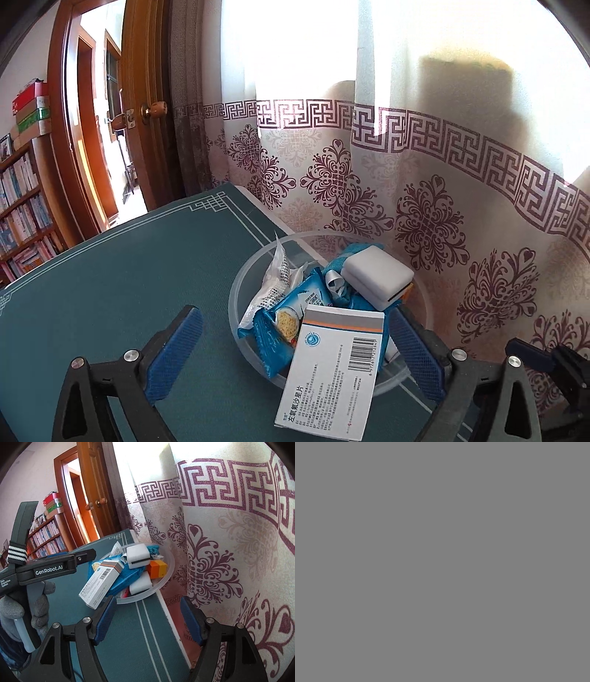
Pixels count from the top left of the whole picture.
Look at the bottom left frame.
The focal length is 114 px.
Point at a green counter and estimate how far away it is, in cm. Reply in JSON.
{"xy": [129, 645], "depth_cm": 16.1}
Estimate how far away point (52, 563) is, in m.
0.097
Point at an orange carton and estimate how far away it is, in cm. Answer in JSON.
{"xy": [158, 568], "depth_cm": 25.1}
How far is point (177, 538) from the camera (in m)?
0.303
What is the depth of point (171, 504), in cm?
24.8
